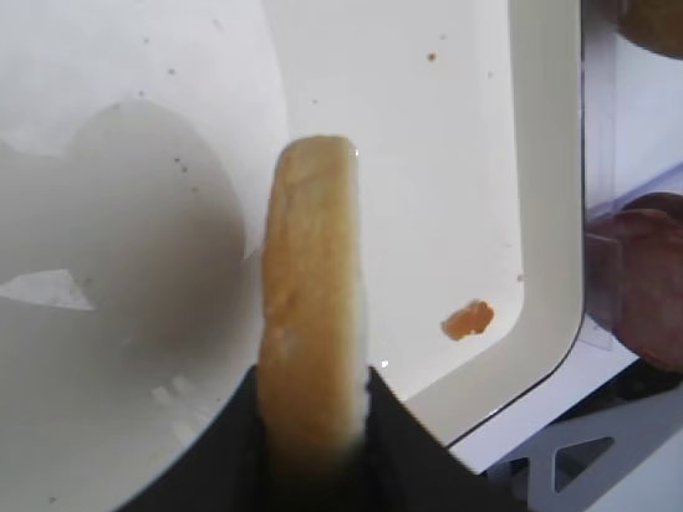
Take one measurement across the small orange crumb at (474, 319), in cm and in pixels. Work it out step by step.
Physical size ≈ 2.3 cm
Opposite edges: (447, 336), (490, 309)
Size in pixels = √((490 − 447)² + (336 − 309)²) = 51 px
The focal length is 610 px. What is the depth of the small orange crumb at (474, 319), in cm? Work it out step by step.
Distance from the camera = focal length × physical size ÷ size in pixels = 610 × 2.3 ÷ 51 = 27.5 cm
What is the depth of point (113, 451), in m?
0.192
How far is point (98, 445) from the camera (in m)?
0.189
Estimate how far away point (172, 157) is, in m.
0.175
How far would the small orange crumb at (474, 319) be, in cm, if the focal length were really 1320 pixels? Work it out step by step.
Distance from the camera = focal length × physical size ÷ size in pixels = 1320 × 2.3 ÷ 51 = 59.5 cm
